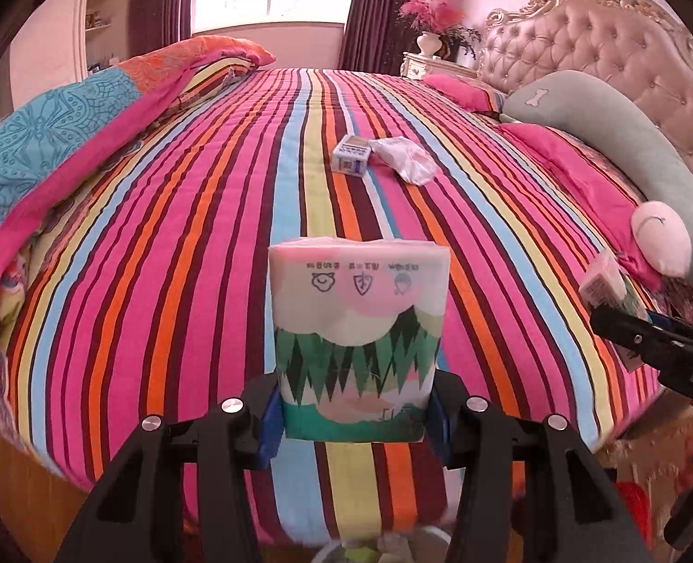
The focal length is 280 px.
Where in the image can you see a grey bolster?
(621, 125)

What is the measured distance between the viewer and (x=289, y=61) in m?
2.07

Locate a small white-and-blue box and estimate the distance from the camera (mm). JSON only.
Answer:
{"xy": [352, 157], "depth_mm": 349}

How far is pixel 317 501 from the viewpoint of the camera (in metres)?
0.14

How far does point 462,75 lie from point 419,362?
1.97 metres

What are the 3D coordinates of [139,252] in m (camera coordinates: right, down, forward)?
(-0.228, -0.033, 0.249)

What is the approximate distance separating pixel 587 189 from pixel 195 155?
2.714 ft

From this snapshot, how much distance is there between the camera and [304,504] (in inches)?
5.45

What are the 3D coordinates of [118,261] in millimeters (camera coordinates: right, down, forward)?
(-255, -23, 238)

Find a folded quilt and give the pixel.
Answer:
[56,138]

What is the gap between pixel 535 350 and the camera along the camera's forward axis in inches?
8.61

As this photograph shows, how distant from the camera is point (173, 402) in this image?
0.16 metres

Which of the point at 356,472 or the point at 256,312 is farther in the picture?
the point at 256,312

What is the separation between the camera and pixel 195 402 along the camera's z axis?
16.8 cm

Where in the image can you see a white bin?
(428, 535)

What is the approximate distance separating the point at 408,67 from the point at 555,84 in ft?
4.36

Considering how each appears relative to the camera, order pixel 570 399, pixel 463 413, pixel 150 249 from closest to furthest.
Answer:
pixel 463 413, pixel 570 399, pixel 150 249

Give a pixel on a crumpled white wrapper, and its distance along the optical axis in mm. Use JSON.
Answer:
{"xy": [407, 164], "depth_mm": 350}

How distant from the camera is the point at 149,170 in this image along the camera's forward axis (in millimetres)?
359

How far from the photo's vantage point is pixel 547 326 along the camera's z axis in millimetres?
239

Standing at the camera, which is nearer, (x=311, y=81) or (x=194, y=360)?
(x=194, y=360)

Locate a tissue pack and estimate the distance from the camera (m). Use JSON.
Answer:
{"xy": [359, 326], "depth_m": 0.076}

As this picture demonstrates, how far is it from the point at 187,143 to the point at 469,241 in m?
0.51
